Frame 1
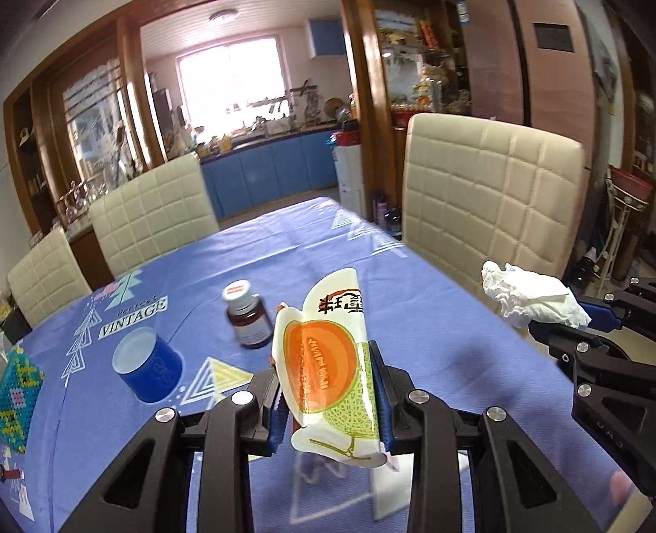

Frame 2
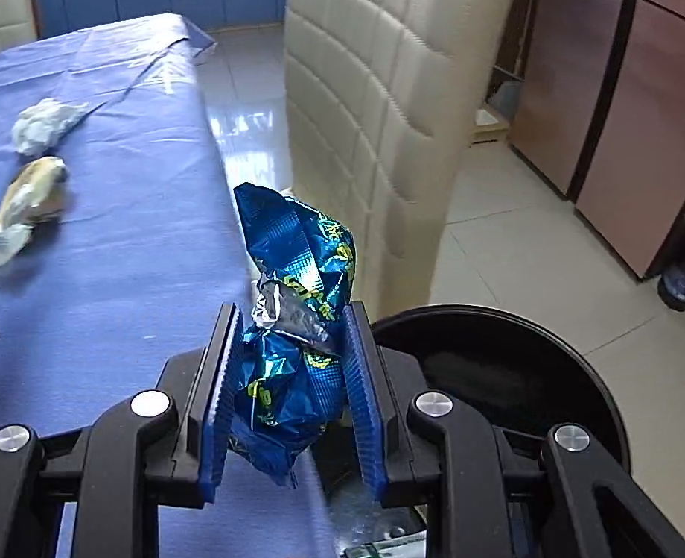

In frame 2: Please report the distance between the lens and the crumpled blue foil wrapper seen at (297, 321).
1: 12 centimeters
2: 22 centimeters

1

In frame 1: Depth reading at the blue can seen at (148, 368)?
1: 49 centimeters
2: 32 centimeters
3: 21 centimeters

3

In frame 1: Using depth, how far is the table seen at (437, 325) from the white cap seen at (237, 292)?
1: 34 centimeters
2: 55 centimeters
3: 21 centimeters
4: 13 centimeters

3

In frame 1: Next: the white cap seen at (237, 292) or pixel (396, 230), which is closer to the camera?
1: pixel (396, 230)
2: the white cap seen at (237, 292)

2

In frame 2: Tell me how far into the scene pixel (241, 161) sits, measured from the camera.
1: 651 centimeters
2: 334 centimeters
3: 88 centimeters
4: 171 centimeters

4

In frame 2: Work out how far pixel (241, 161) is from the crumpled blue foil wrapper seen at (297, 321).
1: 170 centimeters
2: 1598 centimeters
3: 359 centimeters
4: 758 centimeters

1

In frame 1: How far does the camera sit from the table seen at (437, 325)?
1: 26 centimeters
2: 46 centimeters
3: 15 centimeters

1

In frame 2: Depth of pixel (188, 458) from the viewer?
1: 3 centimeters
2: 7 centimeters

2

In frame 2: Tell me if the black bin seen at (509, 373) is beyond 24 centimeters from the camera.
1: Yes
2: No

1

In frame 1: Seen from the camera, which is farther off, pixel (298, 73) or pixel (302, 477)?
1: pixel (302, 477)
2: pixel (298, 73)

2

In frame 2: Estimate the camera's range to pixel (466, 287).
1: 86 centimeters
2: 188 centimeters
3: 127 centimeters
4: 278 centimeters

3

